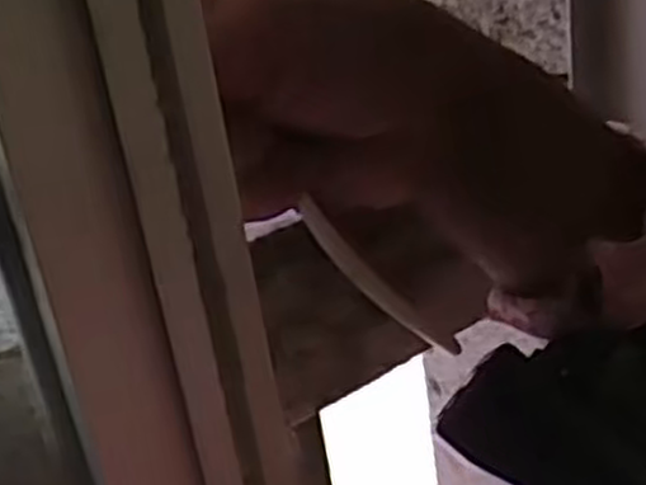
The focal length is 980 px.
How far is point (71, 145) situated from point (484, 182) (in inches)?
4.83

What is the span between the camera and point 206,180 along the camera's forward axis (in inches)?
8.35

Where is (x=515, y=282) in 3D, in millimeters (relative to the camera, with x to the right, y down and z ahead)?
(54, 11, 272)

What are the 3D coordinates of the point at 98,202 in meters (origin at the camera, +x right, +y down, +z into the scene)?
(-0.045, -0.008, 0.200)

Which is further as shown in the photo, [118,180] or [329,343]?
[329,343]

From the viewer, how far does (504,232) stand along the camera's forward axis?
10.66 inches

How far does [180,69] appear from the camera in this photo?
0.202 meters

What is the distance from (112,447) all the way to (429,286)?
0.130 metres

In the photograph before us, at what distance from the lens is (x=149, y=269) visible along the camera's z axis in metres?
0.210

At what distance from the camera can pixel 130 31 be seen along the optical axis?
0.193m

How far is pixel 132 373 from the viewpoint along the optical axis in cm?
21.7

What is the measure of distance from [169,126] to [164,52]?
1.5cm

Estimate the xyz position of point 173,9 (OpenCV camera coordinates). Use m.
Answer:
(-0.030, -0.046, 0.198)

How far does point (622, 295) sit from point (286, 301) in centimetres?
10.4

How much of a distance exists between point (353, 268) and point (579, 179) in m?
0.071

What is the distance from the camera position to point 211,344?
222mm

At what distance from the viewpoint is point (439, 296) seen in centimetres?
31.7

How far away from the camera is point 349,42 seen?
0.248 metres

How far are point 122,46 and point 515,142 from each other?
0.123 m

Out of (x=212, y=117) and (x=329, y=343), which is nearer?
(x=212, y=117)
